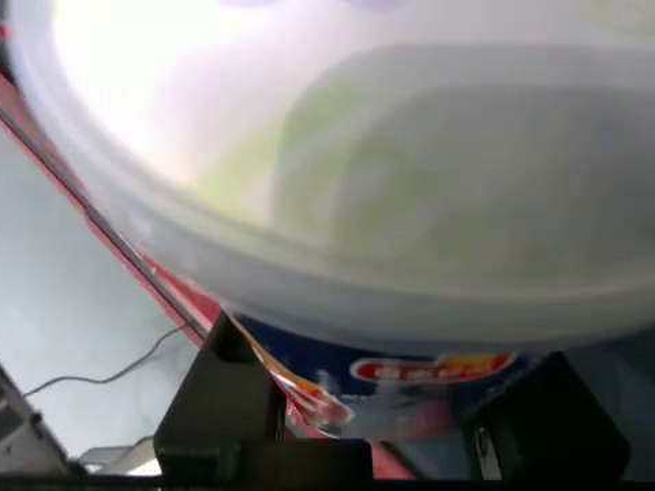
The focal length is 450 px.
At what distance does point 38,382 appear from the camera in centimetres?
121.0

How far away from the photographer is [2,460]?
420 millimetres

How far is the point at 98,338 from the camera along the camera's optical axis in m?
1.25

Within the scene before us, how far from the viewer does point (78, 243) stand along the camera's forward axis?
1370 mm

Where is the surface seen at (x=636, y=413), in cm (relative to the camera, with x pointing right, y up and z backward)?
(18.6, -10.1, -26.8)

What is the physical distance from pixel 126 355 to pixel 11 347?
338mm

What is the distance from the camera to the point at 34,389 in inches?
47.68

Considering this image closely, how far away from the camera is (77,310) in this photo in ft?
4.21

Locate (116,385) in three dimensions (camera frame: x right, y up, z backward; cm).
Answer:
(-57.3, -38.1, -120.9)

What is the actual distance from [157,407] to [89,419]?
0.19 metres

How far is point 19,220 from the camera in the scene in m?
1.41

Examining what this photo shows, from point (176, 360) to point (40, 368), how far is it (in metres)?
0.38

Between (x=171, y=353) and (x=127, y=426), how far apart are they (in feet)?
0.68

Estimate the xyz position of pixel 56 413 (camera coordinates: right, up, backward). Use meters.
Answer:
(-0.729, -0.454, -1.195)

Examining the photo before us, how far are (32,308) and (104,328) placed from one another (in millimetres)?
235

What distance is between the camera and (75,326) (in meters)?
1.27

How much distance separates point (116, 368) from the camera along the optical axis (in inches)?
47.58
